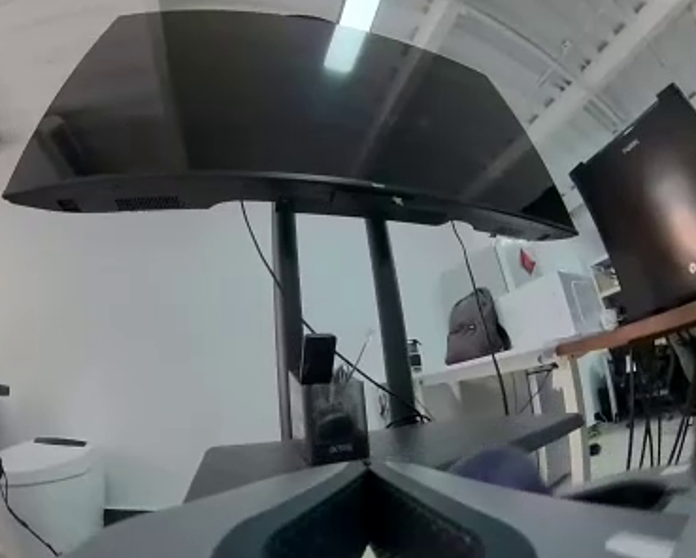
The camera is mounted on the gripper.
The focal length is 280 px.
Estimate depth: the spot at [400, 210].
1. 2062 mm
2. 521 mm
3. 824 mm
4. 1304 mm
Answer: 2
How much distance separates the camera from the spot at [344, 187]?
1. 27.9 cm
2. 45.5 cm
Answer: 2
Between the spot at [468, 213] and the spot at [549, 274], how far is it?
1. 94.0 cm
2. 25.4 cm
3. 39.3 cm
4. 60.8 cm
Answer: 4
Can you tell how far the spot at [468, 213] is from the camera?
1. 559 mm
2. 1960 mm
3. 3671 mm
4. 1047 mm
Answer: 1
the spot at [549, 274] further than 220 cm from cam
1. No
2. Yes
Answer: 1
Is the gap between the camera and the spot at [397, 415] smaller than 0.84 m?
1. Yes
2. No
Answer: 1
